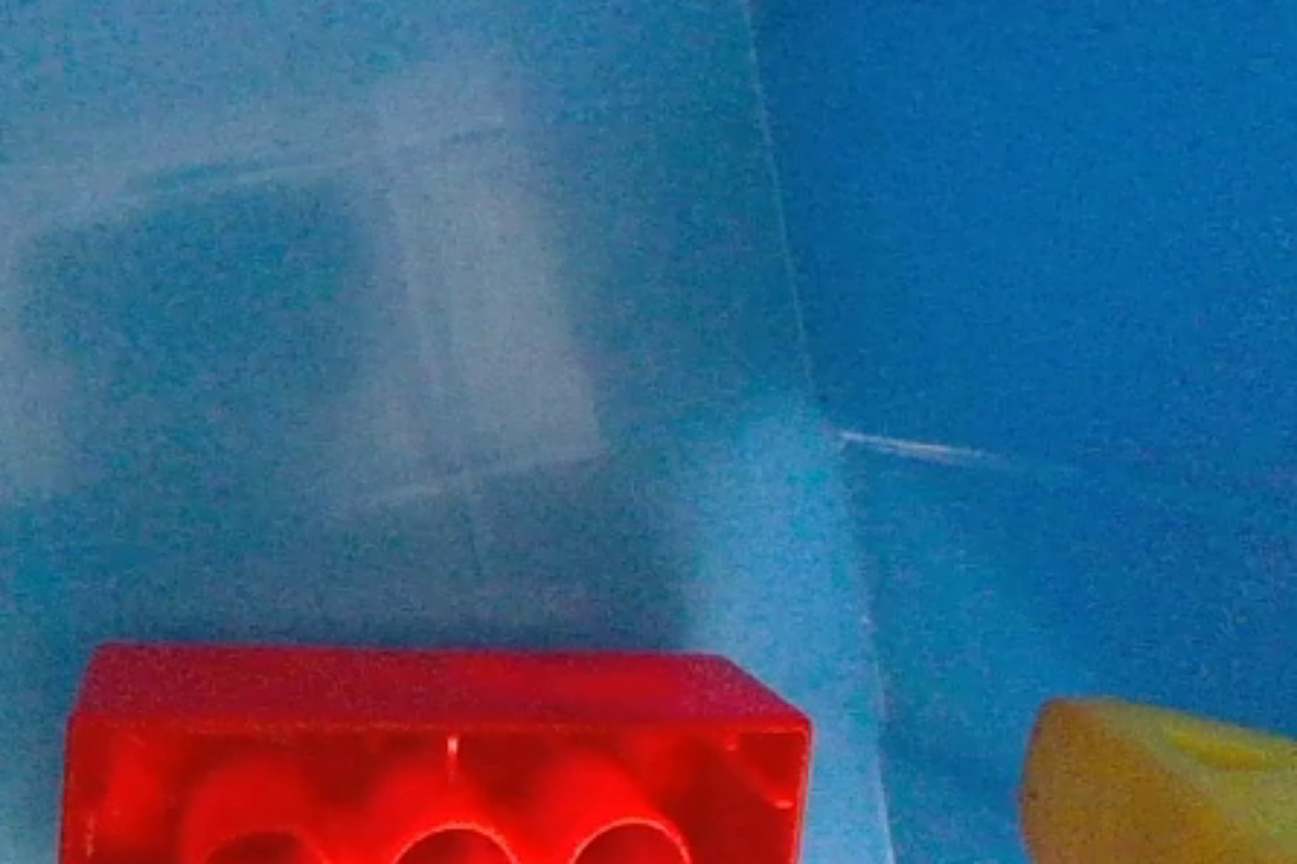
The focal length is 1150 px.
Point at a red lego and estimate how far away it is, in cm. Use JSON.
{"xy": [318, 833], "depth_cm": 10.0}
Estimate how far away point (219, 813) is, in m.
0.098
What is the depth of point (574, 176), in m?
0.124
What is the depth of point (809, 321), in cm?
13.1
